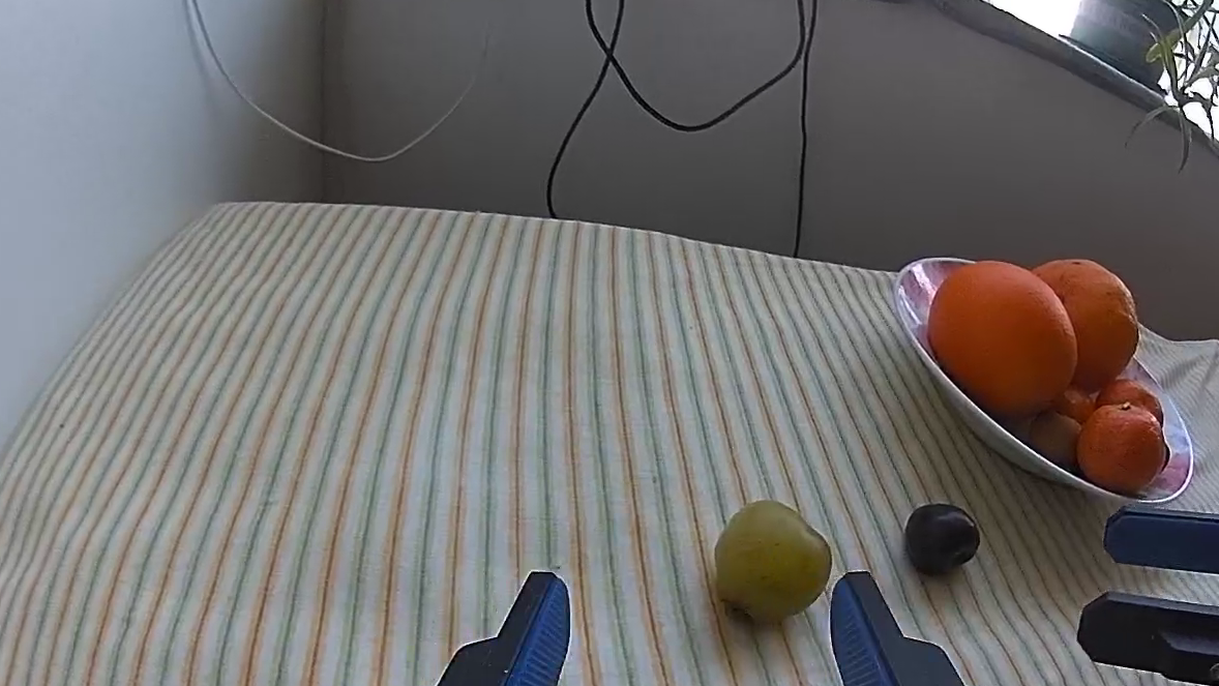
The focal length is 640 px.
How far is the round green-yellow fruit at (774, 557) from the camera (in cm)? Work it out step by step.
True size: about 3.3 cm
Endpoints: (724, 608), (808, 524)
Apparent size = sqrt((808 - 724)^2 + (608 - 524)^2) = 119 px
Distance = focal length * true size / apparent size = 640 * 3.3 / 119 = 17.7 cm
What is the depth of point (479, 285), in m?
0.266
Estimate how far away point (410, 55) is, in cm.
39.8
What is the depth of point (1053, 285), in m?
0.282
